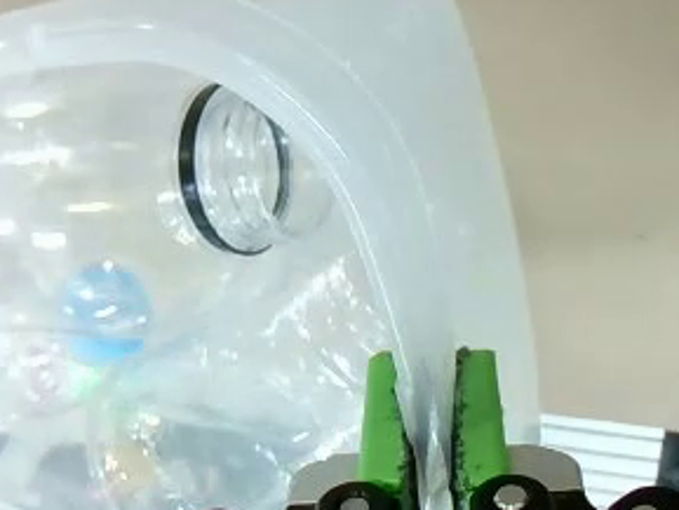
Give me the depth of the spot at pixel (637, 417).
The spot at pixel (637, 417) has a depth from the camera of 44.1 cm.
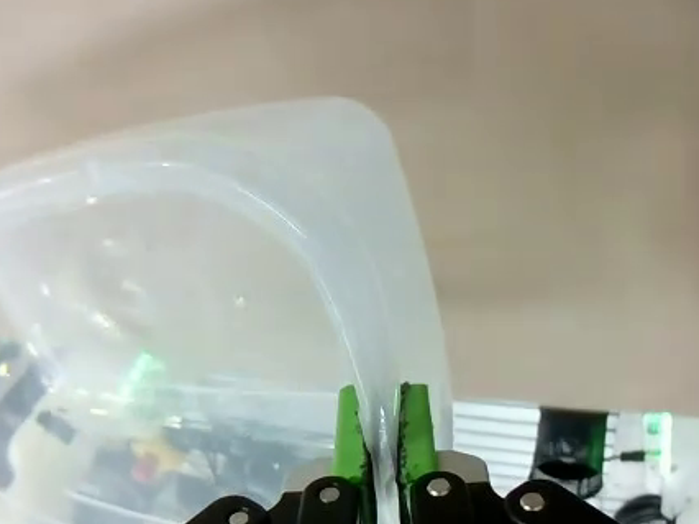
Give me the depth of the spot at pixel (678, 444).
The spot at pixel (678, 444) has a depth from the camera of 50.8 cm.
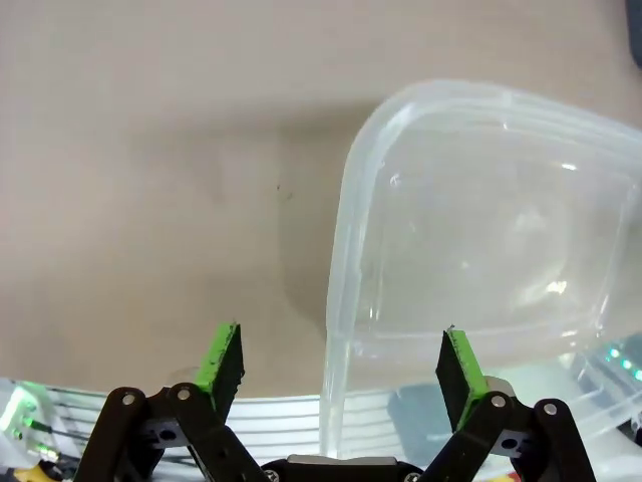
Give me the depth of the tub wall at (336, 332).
The tub wall at (336, 332) has a depth from the camera of 24.2 cm.
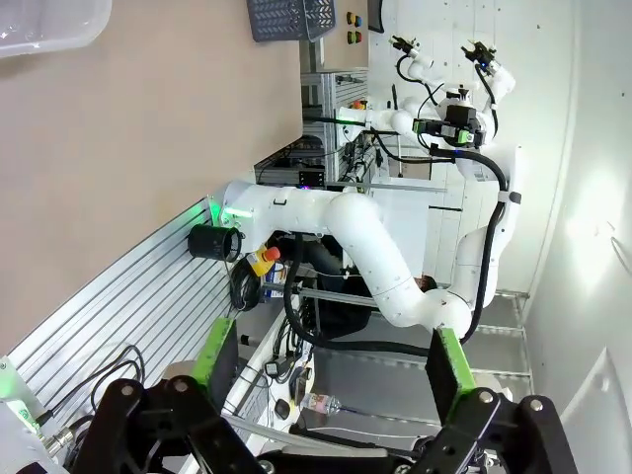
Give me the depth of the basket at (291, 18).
The basket at (291, 18) has a depth from the camera of 60.9 cm.
